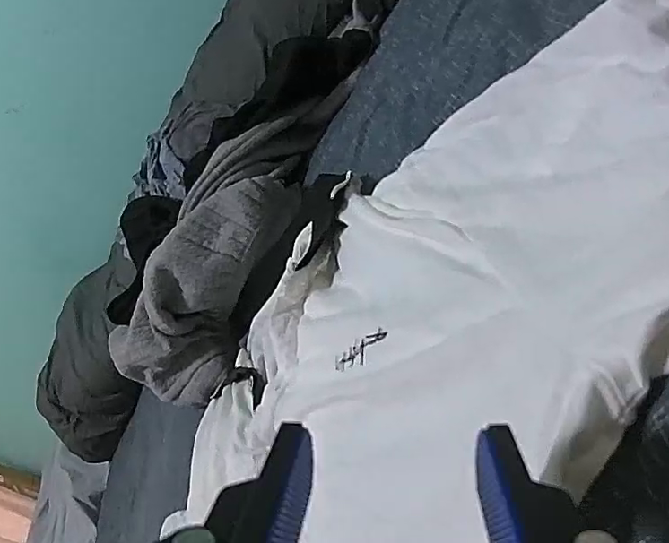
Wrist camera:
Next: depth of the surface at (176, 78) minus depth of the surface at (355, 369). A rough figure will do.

Something like 88 centimetres.

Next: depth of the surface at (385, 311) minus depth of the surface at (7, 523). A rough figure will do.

Something like -164 centimetres.

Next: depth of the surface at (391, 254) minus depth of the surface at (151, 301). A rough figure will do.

Something like -28 centimetres.

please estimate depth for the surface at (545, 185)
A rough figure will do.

That's 22 centimetres.

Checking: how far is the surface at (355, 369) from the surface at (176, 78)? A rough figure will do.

That's roughly 108 centimetres.

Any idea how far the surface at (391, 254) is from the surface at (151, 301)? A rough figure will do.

Looks like 37 centimetres.

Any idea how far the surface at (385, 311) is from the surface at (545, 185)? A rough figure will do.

They're about 12 centimetres apart.

